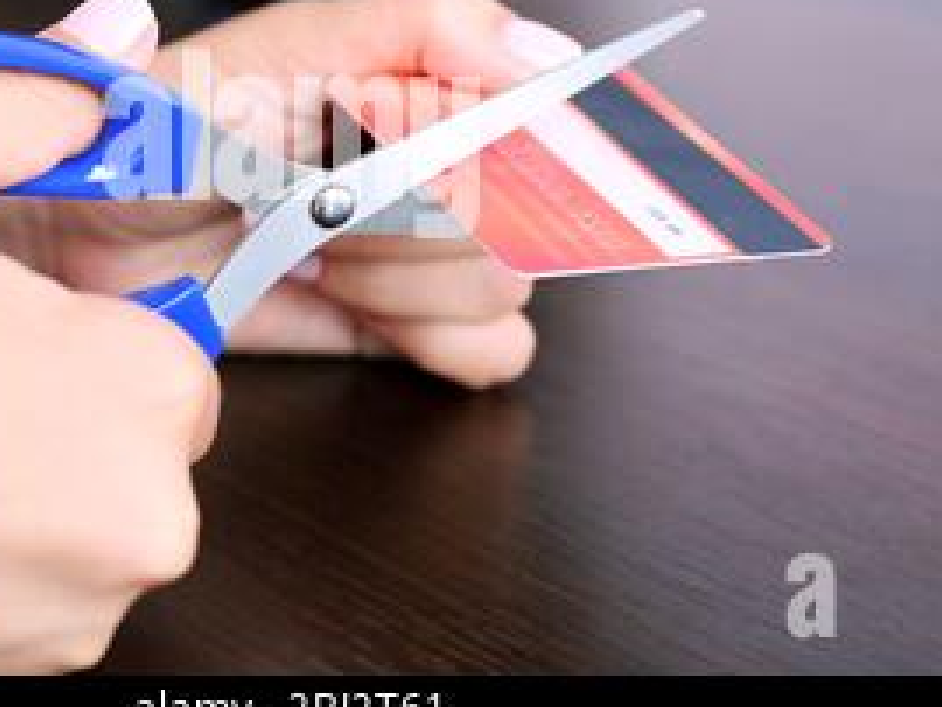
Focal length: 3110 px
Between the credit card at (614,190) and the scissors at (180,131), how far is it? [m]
0.084m.
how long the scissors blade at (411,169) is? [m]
0.101m.
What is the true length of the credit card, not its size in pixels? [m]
0.094m.
